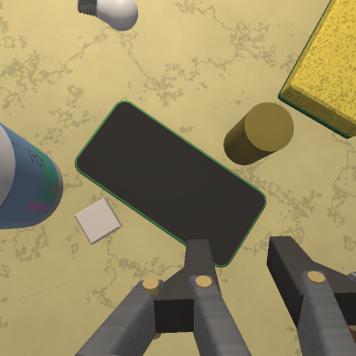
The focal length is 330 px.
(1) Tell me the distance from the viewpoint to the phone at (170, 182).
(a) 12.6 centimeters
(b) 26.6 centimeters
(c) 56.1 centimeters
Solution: b
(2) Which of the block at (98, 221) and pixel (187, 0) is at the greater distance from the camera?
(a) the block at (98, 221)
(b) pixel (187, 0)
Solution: b
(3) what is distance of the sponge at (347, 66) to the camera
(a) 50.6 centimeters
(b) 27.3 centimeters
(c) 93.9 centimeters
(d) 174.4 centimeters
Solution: b
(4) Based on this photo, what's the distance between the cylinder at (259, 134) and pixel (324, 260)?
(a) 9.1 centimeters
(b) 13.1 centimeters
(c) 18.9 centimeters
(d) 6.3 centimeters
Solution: b
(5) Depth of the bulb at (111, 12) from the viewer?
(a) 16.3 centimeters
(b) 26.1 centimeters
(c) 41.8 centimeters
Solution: b
